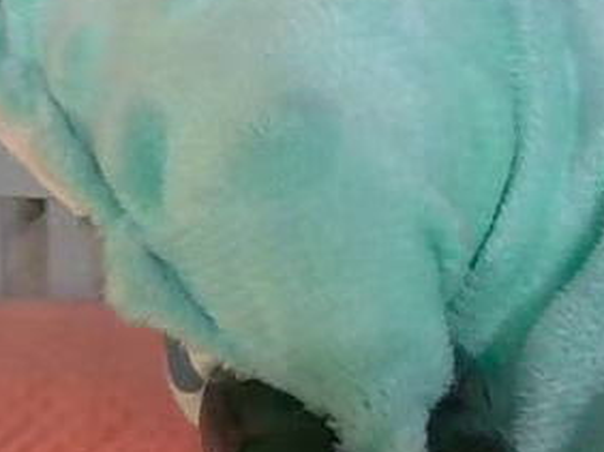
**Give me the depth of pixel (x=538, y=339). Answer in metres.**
0.096 m

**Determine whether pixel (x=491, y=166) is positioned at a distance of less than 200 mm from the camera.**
Yes

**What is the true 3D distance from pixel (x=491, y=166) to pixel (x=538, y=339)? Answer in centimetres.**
2.0 cm

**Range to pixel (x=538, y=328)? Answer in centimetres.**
9.6 cm

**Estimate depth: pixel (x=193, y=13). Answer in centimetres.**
9.4 cm

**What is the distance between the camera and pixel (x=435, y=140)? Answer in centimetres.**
8.8 cm

